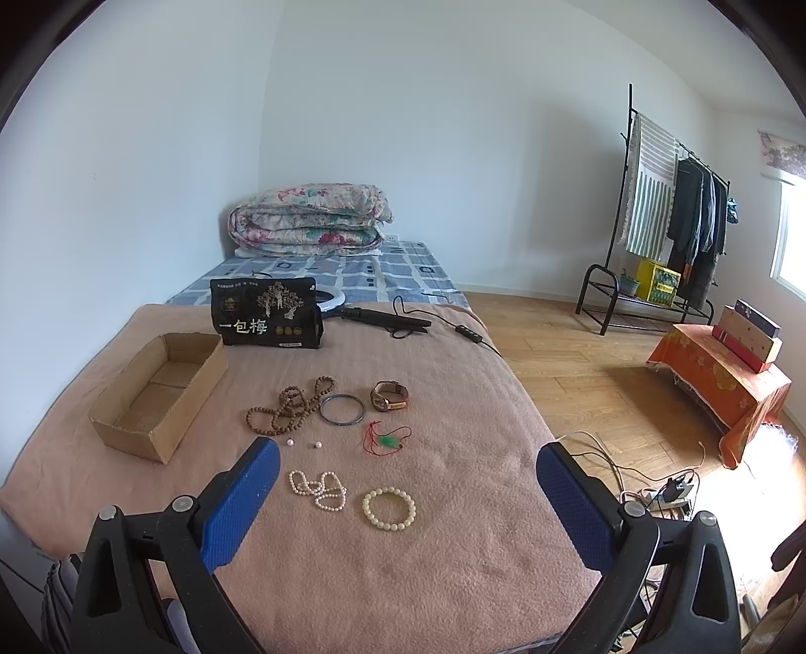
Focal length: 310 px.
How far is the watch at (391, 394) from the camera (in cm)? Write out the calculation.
Real size ≈ 6.3 cm
Edge pixels: (370, 398), (408, 392)
Size in the image = √((408 − 370)² + (398 − 392)²) = 38 px
Distance = focal length × real size / size in the image = 310 × 6.3 / 38 = 51.4 cm
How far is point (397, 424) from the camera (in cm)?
44.8
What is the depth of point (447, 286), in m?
1.075
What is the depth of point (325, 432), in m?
0.419
